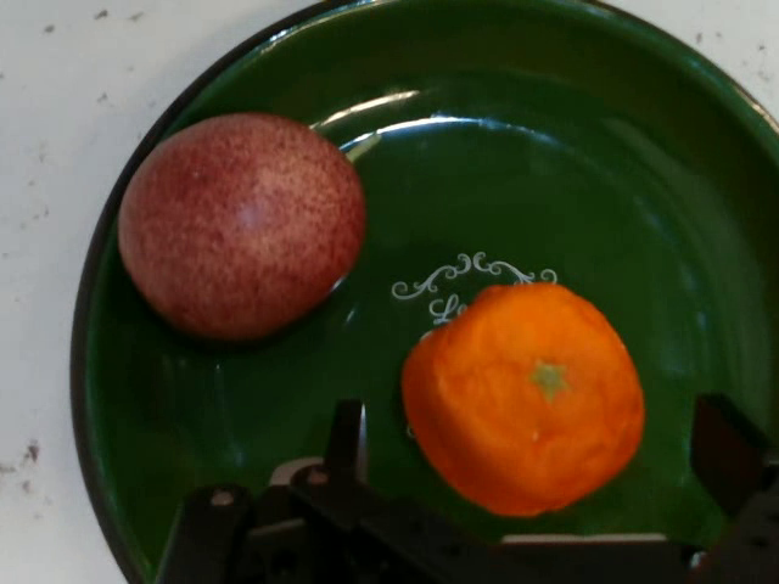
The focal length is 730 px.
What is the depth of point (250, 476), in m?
0.223
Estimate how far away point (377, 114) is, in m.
0.249
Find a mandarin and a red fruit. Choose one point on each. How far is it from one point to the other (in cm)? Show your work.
Mandarin: at (523, 394), depth: about 18.5 cm
Red fruit: at (241, 224), depth: about 18.1 cm
Offset in the image plane: about 8.2 cm
Depth offset = 18.5 - 18.1 = 0.4 cm
Straight-line distance = sqrt(offset in the image plane^2 + depth offset^2) = sqrt(8.2^2 + 0.4^2) = 8.2 cm
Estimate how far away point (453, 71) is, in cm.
24.9
